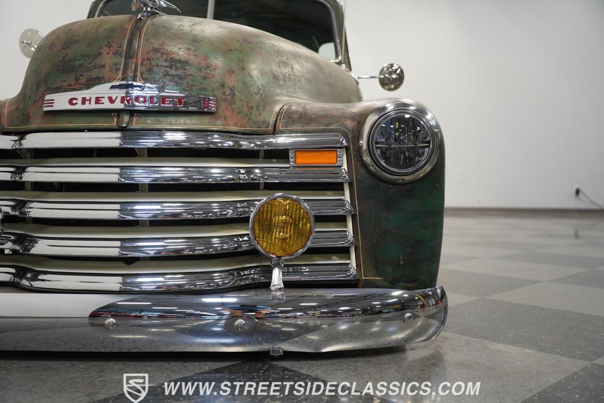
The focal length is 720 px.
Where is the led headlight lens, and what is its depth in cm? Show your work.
Location: (401, 142)
Edge pixels: (378, 166), (424, 120)
Apparent span = √((424 - 378)² + (166 - 120)²) = 65 px
True span ≈ 17.0 cm
Distance from the camera = focal length × true span / apparent span = 720 × 17.0 / 65 = 188.3 cm
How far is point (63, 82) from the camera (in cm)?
193.1
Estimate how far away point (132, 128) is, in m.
1.84
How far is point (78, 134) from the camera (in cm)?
182.4
